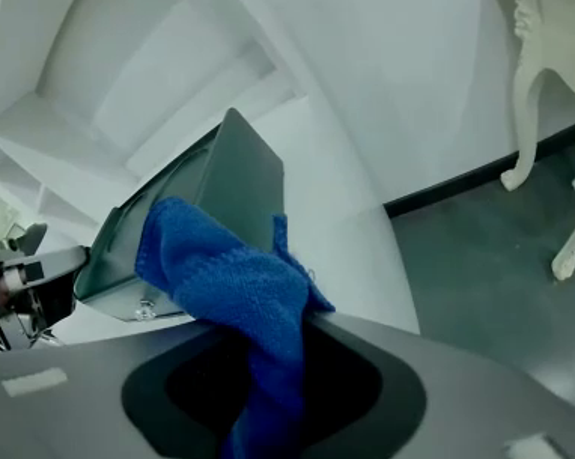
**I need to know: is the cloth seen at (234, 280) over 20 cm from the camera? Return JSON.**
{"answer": false}

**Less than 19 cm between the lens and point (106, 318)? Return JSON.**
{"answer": false}

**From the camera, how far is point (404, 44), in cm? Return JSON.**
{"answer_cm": 41.3}

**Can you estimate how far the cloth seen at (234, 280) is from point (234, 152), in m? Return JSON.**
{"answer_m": 0.110}

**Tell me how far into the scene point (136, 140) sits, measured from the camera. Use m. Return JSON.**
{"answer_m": 0.642}

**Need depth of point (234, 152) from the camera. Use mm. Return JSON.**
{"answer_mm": 164}

